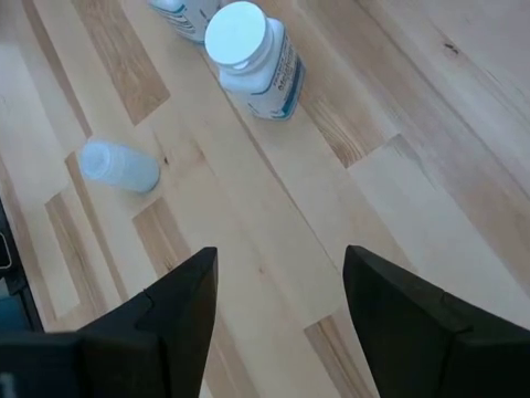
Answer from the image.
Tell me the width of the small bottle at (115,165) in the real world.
1.2 inches
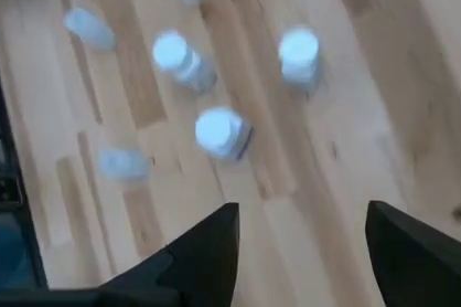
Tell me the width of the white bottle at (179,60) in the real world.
1.4 inches
